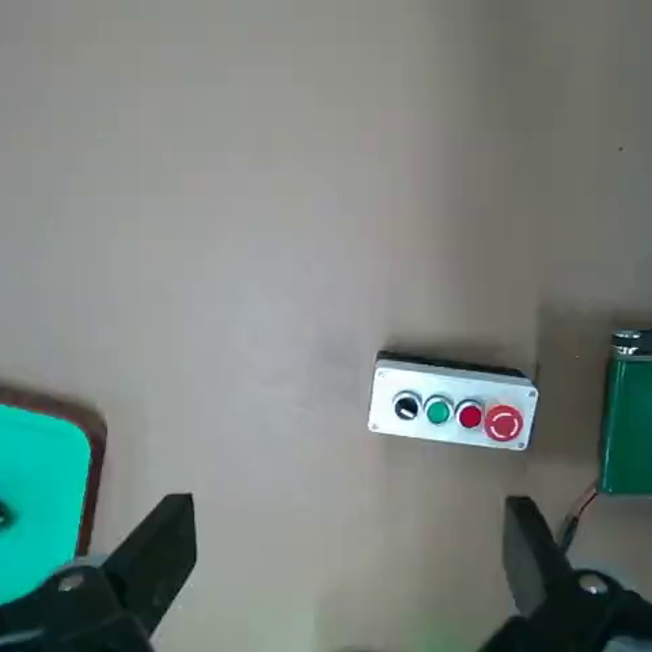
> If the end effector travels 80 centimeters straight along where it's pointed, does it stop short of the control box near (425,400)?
no
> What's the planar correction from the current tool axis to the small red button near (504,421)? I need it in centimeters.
12.7 centimeters right, then 8.7 centimeters down
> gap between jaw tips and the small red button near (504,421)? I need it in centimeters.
40.6 centimeters
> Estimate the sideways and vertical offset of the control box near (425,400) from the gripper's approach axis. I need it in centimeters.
4.8 centimeters right, then 6.8 centimeters down
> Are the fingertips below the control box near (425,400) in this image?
yes
